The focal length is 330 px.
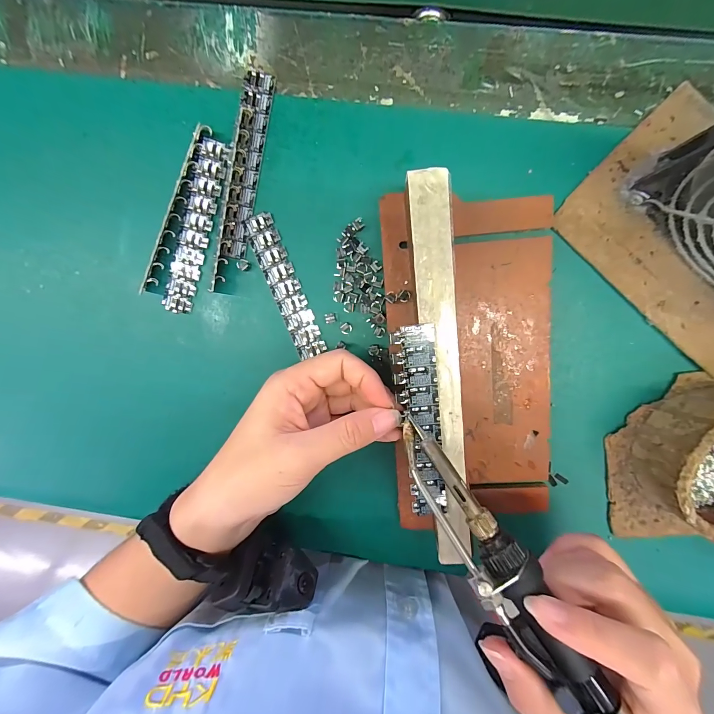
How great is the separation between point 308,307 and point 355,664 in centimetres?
20.2

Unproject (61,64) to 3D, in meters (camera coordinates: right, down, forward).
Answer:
(-0.188, -0.186, 0.209)

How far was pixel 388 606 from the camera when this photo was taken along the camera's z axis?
0.205m

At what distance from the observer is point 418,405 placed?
0.590 ft

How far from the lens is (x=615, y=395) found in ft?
0.696

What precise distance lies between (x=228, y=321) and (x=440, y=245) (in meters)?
0.145

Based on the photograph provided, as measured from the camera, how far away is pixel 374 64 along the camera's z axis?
7.70 inches

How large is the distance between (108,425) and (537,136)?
4.373 feet

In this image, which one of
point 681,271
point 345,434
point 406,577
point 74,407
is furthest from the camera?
point 74,407

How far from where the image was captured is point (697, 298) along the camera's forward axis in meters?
0.195

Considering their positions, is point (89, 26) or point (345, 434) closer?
point (345, 434)

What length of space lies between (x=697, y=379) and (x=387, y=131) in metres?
0.243

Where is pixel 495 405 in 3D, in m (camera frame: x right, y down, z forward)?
(0.089, 0.031, 0.212)

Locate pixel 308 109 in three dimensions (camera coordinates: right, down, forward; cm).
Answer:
(-3.0, -15.1, 20.1)

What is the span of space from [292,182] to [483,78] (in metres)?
0.127

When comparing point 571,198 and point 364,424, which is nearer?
point 364,424

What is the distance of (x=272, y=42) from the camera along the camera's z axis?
7.79 inches

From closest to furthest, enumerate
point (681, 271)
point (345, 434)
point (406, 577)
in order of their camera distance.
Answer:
point (345, 434) < point (681, 271) < point (406, 577)

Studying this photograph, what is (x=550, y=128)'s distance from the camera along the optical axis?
193 millimetres

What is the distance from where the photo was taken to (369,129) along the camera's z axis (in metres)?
0.199

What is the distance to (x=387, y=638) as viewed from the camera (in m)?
0.186

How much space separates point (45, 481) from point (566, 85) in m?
1.546

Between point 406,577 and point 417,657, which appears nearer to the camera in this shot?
point 417,657
